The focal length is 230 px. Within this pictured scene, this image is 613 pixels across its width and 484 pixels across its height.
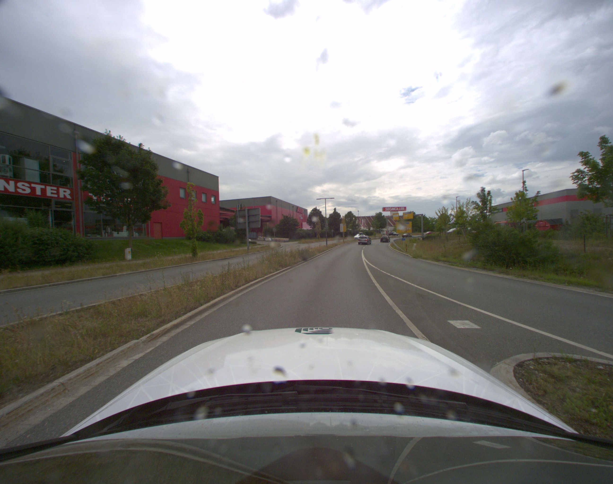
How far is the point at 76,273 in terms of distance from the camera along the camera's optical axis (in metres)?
11.2

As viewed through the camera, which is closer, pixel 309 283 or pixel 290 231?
pixel 309 283

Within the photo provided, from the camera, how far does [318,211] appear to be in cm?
6818

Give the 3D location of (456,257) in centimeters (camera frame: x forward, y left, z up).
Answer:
(2016, -1278, -143)

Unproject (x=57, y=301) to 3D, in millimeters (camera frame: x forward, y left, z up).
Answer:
(6323, 6979, -1649)

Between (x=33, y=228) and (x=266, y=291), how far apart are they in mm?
16060

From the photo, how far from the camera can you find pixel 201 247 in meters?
28.0

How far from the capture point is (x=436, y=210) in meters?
34.1

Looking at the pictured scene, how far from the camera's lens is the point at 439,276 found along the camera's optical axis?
1022 cm

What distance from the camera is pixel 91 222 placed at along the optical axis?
30.8m

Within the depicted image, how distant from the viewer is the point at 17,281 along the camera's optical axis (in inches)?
367

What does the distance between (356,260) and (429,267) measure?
203 inches

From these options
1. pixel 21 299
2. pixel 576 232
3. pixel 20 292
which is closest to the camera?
pixel 21 299

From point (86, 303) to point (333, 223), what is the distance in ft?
235

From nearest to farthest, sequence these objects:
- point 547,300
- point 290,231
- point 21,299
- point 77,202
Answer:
point 547,300, point 21,299, point 77,202, point 290,231

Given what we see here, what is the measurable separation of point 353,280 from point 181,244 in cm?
2474

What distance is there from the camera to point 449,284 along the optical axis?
27.7ft

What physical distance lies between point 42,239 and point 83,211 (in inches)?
450

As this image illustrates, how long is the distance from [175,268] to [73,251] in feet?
23.4

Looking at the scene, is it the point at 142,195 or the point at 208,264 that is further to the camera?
the point at 142,195

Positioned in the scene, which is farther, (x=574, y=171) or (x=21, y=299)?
(x=574, y=171)

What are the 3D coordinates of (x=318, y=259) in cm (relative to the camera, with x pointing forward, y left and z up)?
(1753, -62, -143)

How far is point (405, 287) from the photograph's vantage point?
756 cm
